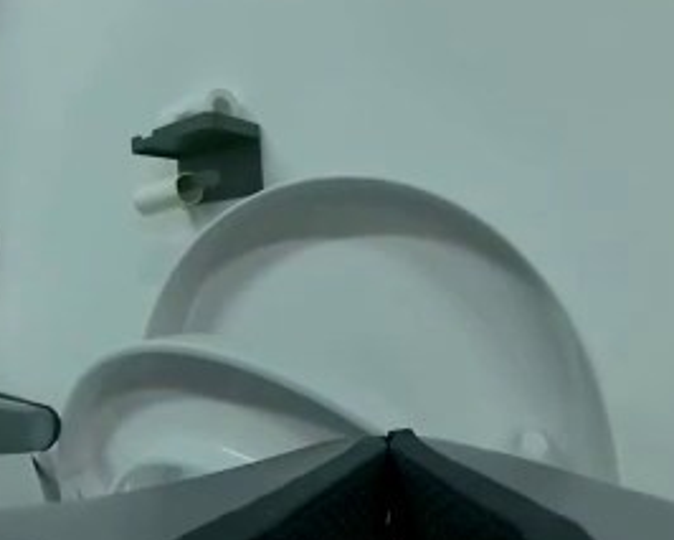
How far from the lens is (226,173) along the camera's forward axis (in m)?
0.532

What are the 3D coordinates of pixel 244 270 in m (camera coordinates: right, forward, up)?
(-0.072, 0.298, 0.000)

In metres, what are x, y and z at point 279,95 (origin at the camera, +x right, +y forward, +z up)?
(-0.080, 0.489, 0.233)

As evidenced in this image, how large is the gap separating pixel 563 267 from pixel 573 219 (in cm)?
5.1

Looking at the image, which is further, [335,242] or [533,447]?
[335,242]

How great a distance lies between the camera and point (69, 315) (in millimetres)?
829

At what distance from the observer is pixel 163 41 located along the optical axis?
1.940ft

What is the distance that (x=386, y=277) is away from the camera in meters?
0.248

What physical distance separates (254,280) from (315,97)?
0.285m

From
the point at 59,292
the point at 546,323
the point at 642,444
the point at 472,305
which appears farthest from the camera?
the point at 59,292

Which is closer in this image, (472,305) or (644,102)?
(472,305)

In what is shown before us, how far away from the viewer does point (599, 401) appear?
0.164 meters

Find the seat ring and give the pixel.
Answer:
(171,384)

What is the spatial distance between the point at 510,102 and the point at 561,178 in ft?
0.319

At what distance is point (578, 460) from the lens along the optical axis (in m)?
0.179

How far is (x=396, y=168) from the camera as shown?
42.6cm

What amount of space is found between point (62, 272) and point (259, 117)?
0.663 metres

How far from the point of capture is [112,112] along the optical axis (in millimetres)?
674
